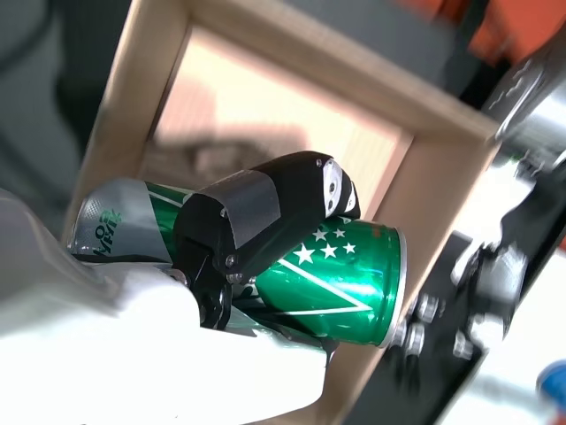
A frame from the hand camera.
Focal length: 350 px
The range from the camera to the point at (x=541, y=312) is 360 millimetres.
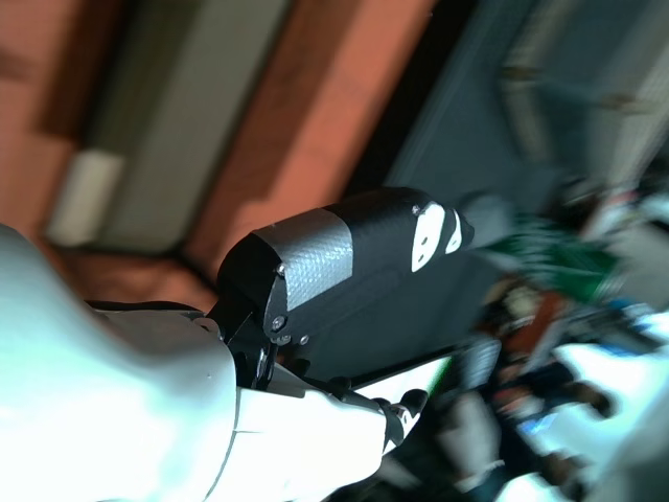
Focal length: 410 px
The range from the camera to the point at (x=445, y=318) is 525 millimetres.
